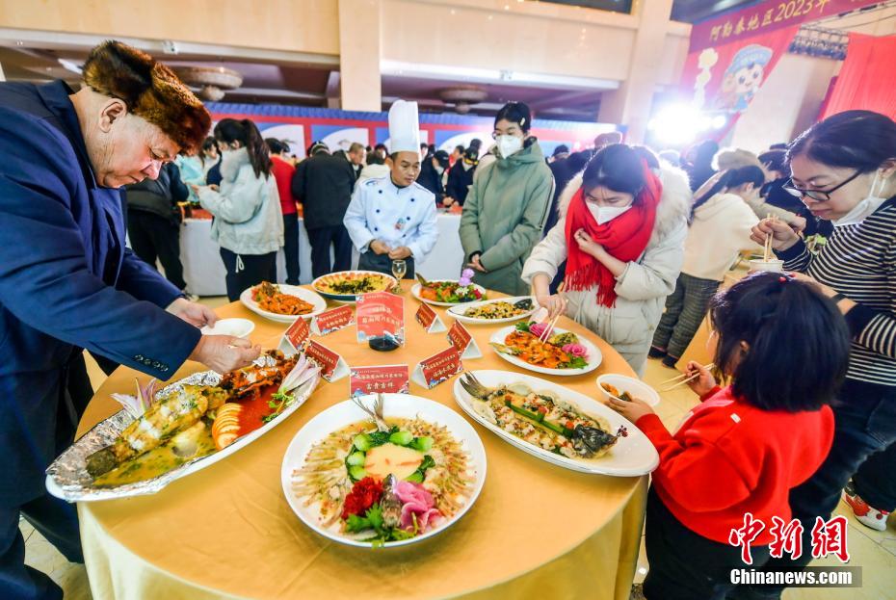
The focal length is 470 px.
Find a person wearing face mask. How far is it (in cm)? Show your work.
Location: (615, 249)
Edge pixels: (599, 334), (634, 149)
Size in the image = sqrt((634 - 599)**2 + (334 - 149)**2) = 188 px
Physical size ~ 55.7 cm
Distance from the camera = focal length * physical size / size in the image = 470 * 55.7 / 188 = 139.2 cm
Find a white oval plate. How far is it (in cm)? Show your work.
Location: (355, 415)
Edge pixels: (280, 471), (479, 438)
Size in the image = sqrt((479 - 280)**2 + (471 - 438)**2) = 202 px
Physical size ~ 41.7 cm
Distance from the camera = focal length * physical size / size in the image = 470 * 41.7 / 202 = 97.0 cm
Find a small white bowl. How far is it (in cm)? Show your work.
Location: (627, 387)
Edge pixels: (597, 379), (659, 396)
Size in the image = sqrt((659 - 597)**2 + (396 - 379)**2) = 64 px
Physical size ~ 15.6 cm
Distance from the camera = focal length * physical size / size in the image = 470 * 15.6 / 64 = 114.6 cm
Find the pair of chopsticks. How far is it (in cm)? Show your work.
Location: (553, 321)
Edge pixels: (543, 343), (564, 281)
Size in the image = sqrt((564 - 543)**2 + (343 - 281)**2) = 65 px
Physical size ~ 18.9 cm
Distance from the camera = focal length * physical size / size in the image = 470 * 18.9 / 65 = 136.7 cm
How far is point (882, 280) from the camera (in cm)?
109.1
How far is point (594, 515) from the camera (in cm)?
81.8
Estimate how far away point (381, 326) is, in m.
1.296
